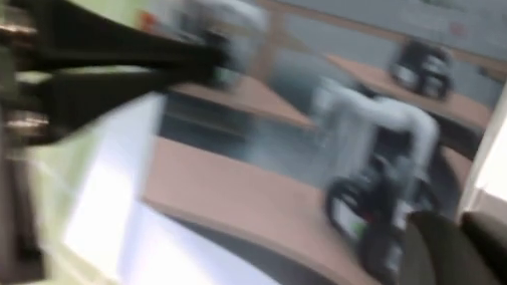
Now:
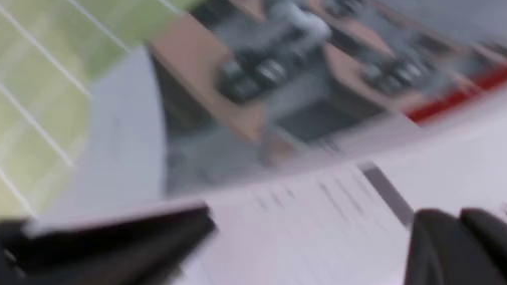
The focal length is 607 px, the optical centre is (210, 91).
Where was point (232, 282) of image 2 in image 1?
[140, 118]
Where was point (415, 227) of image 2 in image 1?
on the gripper
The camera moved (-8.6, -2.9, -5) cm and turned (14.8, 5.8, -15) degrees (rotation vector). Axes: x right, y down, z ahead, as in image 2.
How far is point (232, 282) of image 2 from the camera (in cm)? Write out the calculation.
Match in image 1: (140, 118)
Lens distortion: small
Corrected for the turn = (140, 118) rotated by (-14.8, -5.8, 15) degrees = (47, 252)
Parallax in x = 47 - 232 = -185 px
Pixels from centre = 47 - 210 = -163 px
Depth = (focal length * move right - pixels from centre * move ahead) / parallax = (607 * (-8.6) - (-163) * (-5)) / (-185) = (-5220.2 - 815) / (-185) = -6035.2 / (-185) = 32.6 cm
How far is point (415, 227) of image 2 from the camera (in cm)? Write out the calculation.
Match in image 1: it moves with the camera, so can't triangulate
Depth by eye: about 11.4 cm
